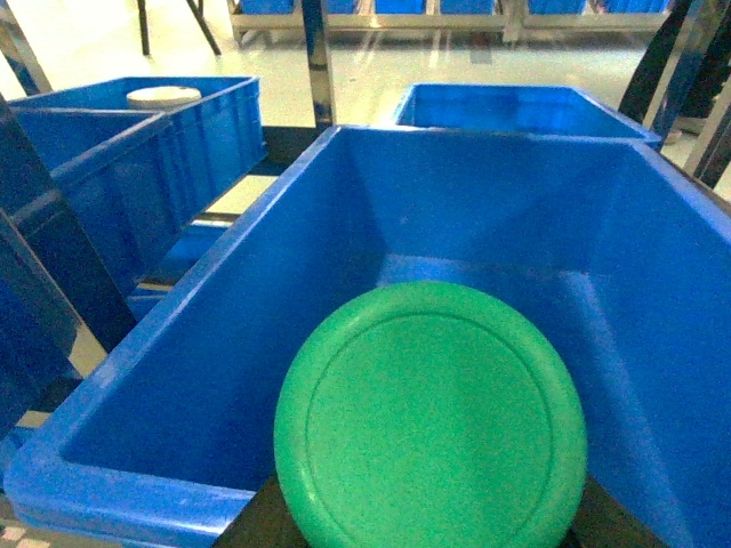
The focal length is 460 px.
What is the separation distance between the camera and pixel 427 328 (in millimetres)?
67

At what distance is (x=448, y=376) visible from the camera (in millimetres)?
66

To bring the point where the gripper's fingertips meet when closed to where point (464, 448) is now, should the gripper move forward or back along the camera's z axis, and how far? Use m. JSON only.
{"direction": "back", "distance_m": 0.036}

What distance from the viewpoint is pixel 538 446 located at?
6.4 cm

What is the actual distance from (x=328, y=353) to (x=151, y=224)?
1.974 ft

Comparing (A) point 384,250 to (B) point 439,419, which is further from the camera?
(A) point 384,250

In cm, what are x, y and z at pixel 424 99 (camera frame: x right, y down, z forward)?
(10.3, -36.9, 90.9)

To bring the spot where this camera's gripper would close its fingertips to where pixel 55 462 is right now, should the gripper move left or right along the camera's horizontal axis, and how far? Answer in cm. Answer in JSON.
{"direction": "left", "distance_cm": 12.4}

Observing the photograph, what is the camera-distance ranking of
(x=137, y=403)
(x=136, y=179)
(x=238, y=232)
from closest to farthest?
(x=137, y=403)
(x=238, y=232)
(x=136, y=179)

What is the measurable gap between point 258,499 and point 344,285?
501 millimetres

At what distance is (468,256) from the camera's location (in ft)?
1.986

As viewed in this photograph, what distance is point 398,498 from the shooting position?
0.205ft

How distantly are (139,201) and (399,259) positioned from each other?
33.4 cm

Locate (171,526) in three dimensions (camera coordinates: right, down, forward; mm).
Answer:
(-65, 78, 145)

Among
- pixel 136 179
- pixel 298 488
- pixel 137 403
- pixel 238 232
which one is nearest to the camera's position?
pixel 298 488

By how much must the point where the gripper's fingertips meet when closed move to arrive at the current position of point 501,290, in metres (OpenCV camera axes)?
(0.149, -0.014, 0.456)

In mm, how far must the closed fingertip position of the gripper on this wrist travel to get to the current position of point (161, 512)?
105

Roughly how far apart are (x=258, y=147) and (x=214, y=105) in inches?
8.22

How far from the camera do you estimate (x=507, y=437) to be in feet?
0.215

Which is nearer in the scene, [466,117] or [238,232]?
[238,232]

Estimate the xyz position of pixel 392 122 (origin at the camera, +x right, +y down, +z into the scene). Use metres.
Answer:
(0.026, -0.220, 0.618)

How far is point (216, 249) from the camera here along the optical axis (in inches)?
11.43

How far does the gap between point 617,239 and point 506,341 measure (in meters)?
0.509

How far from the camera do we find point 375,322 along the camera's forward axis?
6.7cm

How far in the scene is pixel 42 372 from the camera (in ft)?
1.331

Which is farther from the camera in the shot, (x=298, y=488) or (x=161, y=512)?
(x=161, y=512)

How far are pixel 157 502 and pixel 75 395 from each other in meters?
0.070
